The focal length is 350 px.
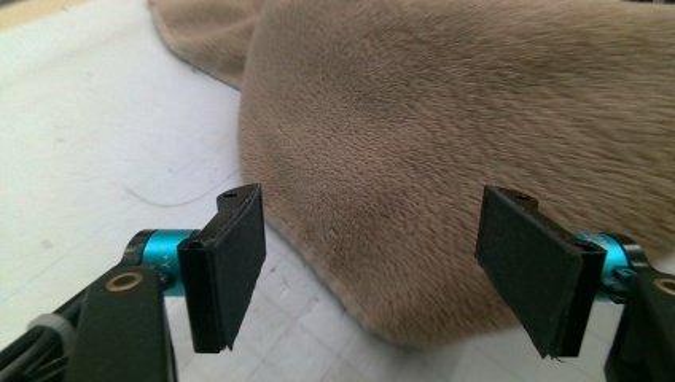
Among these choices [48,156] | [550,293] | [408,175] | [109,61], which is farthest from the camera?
[109,61]

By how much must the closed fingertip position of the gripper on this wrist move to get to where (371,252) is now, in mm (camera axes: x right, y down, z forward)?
(5, 19, 38)

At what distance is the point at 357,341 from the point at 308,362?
2.2 centimetres

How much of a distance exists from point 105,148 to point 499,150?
0.673 ft

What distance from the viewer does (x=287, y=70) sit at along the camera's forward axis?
180 millimetres

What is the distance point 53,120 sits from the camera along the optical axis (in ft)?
0.680

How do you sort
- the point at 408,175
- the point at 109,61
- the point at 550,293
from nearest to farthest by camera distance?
the point at 550,293
the point at 408,175
the point at 109,61

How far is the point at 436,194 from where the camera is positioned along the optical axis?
12.8cm

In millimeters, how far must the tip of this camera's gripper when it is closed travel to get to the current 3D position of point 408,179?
32

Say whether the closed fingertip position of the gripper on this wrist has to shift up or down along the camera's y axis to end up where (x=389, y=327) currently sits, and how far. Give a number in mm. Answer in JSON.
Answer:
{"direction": "down", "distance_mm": 50}

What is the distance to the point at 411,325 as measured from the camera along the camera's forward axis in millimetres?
141

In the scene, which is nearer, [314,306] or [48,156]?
[314,306]

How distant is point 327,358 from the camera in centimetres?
14.2

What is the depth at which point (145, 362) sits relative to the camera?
0.163ft

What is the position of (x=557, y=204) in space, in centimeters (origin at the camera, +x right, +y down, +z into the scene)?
(6.6, 0.4, 10.3)

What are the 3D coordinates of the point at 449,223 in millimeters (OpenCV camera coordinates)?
(40, 12, 123)

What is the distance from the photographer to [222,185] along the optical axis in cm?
18.9

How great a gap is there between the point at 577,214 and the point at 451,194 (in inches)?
1.51

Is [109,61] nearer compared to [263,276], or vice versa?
[263,276]

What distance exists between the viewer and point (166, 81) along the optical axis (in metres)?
0.235

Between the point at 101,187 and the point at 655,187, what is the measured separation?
229 millimetres

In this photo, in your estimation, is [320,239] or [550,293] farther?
[320,239]

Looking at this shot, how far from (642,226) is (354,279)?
10.3 centimetres

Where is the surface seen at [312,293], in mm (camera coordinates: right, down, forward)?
(-11, 47, 158)

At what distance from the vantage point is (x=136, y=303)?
0.199 ft

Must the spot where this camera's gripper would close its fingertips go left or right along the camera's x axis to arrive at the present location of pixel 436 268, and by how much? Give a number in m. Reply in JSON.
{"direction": "right", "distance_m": 0.026}

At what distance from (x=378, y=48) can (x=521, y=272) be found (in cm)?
10.6
